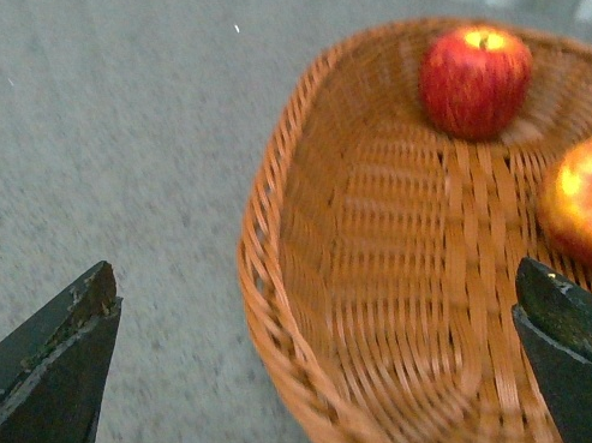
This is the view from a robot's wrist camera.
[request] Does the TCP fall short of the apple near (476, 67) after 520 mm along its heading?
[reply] no
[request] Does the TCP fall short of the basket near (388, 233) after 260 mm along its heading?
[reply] no
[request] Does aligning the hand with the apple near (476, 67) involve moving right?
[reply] yes
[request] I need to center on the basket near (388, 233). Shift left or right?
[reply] right
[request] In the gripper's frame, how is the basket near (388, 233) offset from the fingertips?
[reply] right by 62 mm, then down by 101 mm, then forward by 140 mm
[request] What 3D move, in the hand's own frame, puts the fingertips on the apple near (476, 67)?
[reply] right by 122 mm, then down by 25 mm, then forward by 208 mm
